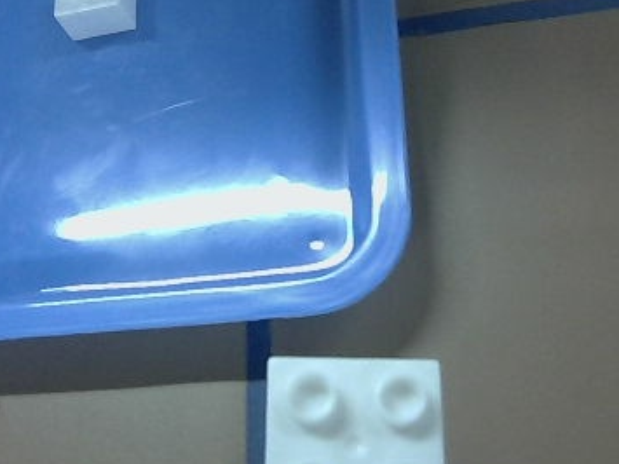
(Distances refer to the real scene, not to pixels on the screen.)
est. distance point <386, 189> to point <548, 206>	0.06 m
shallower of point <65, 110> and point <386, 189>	Point <386, 189>
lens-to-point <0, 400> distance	0.32 m
